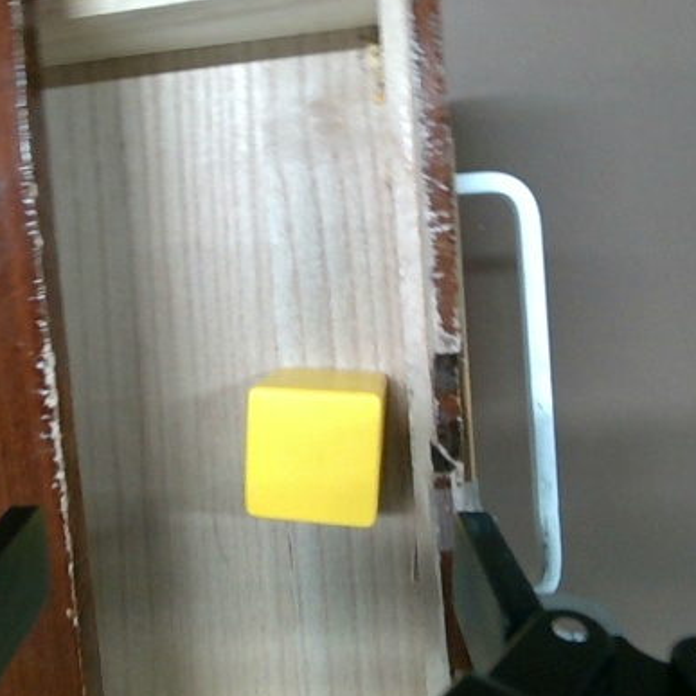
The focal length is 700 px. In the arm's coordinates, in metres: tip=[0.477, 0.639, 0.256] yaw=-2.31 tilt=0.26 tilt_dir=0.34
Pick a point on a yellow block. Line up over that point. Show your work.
Yellow block: at (315, 445)
Where the gripper would land: (328, 440)
Offset right in the picture ~ -0.005 m
Offset up in the picture ~ -0.002 m
Picture right, in the arm's axes = (cos(yaw), sin(yaw)) = (cos(-2.31), sin(-2.31)) = (-0.674, -0.739)
Picture up, in the arm's axes = (-sin(yaw), cos(yaw)) = (0.739, -0.674)
Move = offset right * picture right + offset up * picture up = -0.005 * (-0.674, -0.739) + (-0.002) * (0.739, -0.674) = (0.002, 0.005) m
Goal = tip + move = (0.477, 0.639) + (0.002, 0.005) = (0.479, 0.644) m
Distance to move = sqrt(0.002**2 + 0.005**2) = 0.005 m
Lined up before the move (within 0.02 m)? 0.005 < 0.02, so yes
